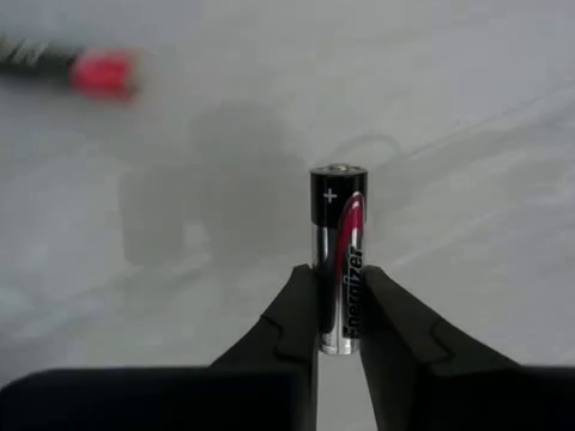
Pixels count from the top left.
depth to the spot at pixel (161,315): 15.8 cm
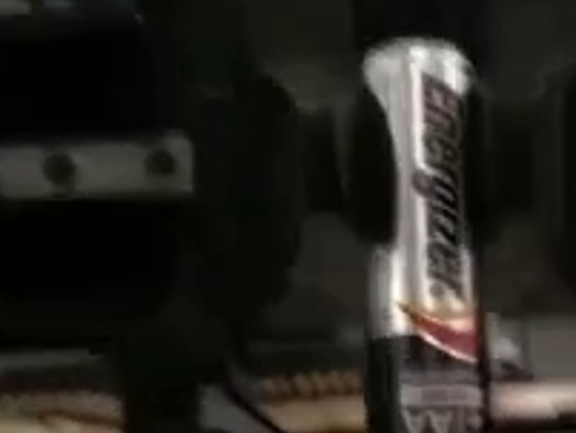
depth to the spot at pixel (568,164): 15.4 cm
